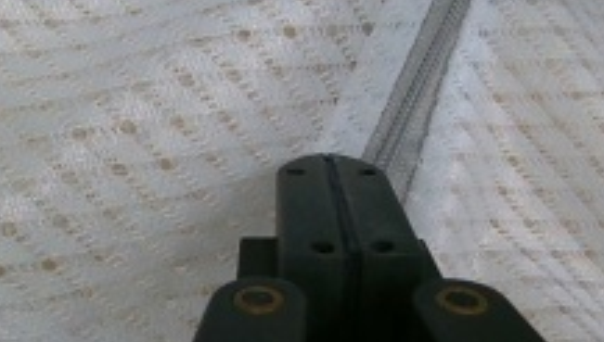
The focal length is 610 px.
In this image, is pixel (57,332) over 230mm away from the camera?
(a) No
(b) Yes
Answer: (a) No
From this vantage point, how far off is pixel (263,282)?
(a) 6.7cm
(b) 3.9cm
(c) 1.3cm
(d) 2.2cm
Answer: (a) 6.7cm
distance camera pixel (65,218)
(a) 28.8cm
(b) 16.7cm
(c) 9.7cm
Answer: (c) 9.7cm
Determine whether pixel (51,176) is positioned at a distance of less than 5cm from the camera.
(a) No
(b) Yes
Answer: (a) No
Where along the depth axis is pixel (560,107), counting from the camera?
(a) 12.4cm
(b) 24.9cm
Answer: (a) 12.4cm
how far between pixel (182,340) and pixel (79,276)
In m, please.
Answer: 0.020m
